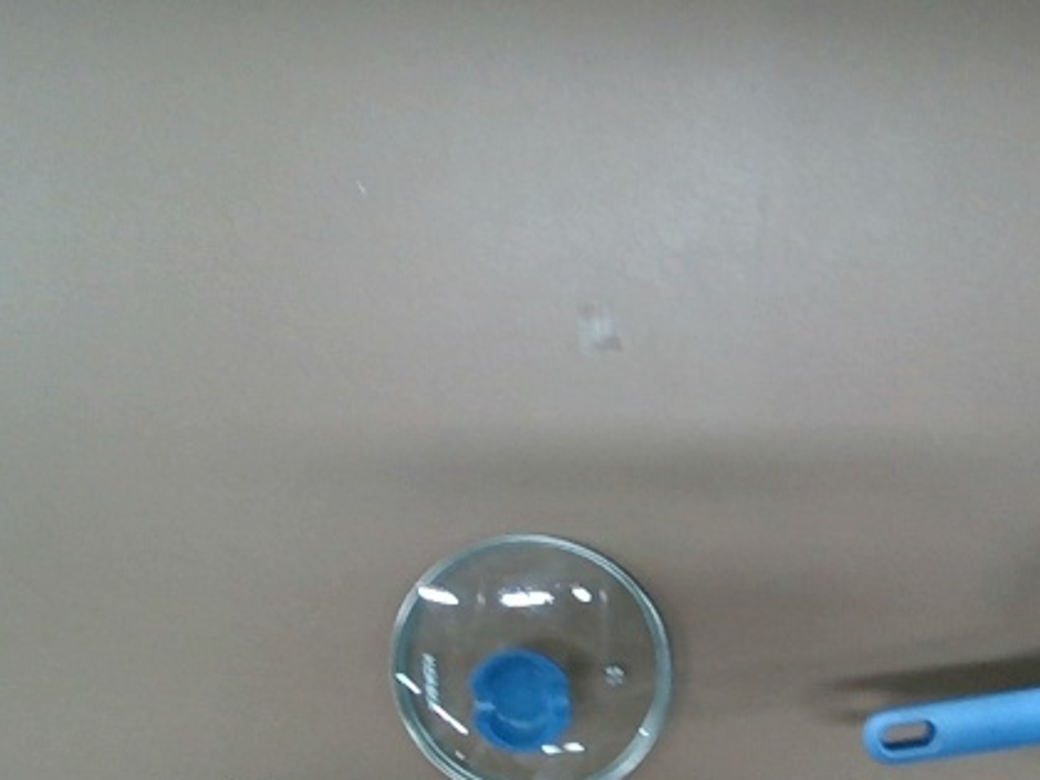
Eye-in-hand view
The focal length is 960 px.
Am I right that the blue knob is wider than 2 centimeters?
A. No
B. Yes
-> B
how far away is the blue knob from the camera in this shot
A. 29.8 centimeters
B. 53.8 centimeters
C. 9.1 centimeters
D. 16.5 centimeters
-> B
